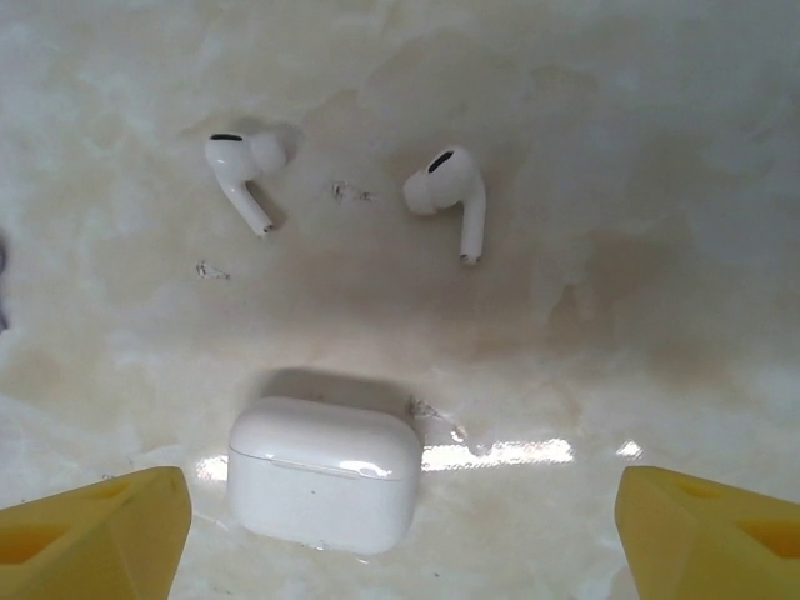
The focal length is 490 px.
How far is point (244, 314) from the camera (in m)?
0.160
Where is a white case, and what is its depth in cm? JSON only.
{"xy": [323, 475], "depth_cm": 14.3}
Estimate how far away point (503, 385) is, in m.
0.154
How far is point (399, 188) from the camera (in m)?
0.150
